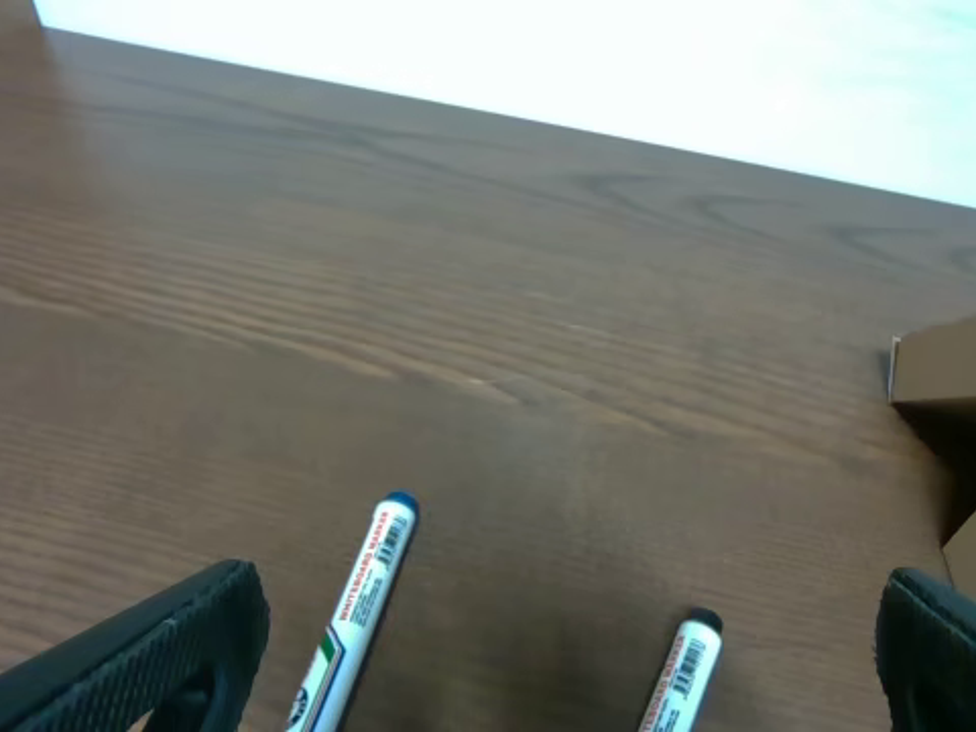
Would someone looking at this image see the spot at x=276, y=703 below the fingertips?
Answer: Yes.
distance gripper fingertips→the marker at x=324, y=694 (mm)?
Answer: 148 mm.
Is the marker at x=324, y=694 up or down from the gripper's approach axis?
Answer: Down.
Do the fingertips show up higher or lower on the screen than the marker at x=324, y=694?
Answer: Higher.
